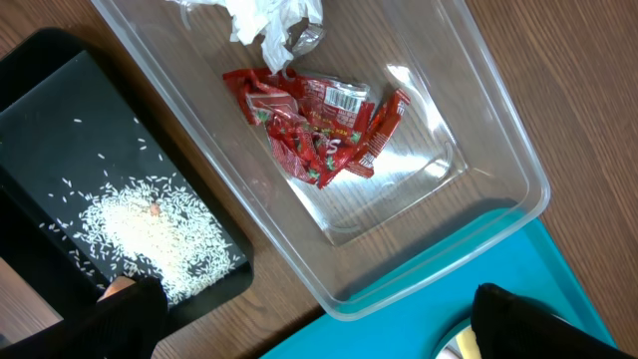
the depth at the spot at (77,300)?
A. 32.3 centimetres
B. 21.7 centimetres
A
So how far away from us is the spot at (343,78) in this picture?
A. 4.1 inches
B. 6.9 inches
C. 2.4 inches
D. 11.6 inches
D
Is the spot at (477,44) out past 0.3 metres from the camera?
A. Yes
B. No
B
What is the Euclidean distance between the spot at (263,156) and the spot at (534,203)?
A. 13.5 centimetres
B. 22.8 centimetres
B
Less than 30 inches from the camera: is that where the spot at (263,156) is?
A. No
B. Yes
B
